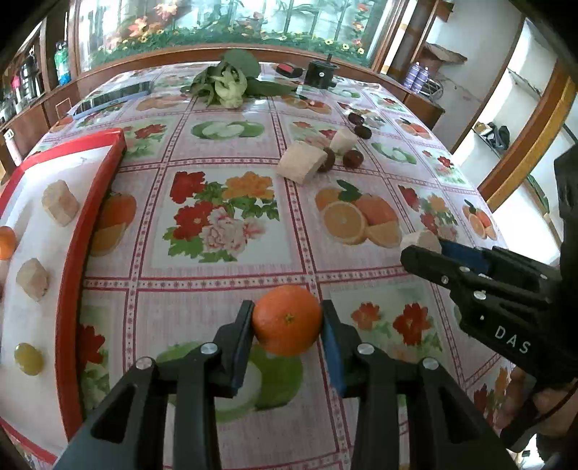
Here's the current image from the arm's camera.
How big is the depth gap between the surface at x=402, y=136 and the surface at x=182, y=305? Around 20.8cm.
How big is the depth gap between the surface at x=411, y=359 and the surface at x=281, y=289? Around 2.4cm.
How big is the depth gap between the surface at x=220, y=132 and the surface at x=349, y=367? Around 14.7cm.
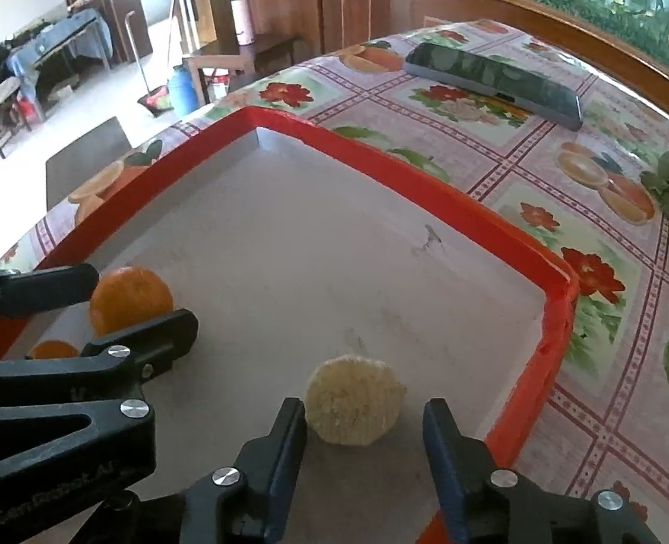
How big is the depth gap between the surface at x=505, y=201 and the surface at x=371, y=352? Around 5.2cm.
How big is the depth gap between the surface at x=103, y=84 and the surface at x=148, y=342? Around 226.2cm.
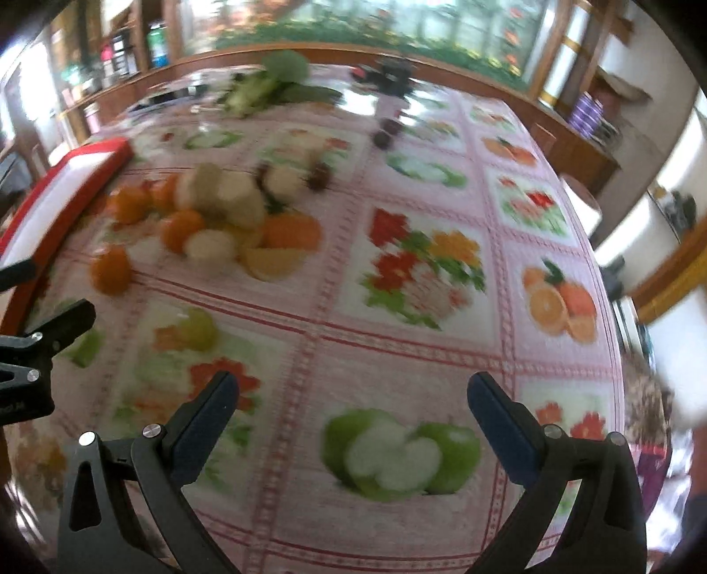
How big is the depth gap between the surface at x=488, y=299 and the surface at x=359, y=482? Around 5.8cm.
